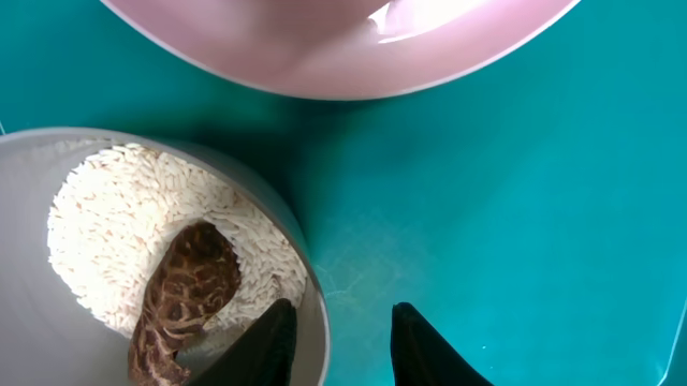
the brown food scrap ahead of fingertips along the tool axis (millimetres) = 18
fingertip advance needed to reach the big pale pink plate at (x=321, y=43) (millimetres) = 46
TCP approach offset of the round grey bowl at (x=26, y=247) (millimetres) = 28
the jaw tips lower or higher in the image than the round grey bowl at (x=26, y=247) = lower
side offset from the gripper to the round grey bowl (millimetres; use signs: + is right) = -109
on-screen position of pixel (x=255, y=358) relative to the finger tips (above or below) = below
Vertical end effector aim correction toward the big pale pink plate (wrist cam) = up
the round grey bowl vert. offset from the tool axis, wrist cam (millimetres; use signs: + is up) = 3
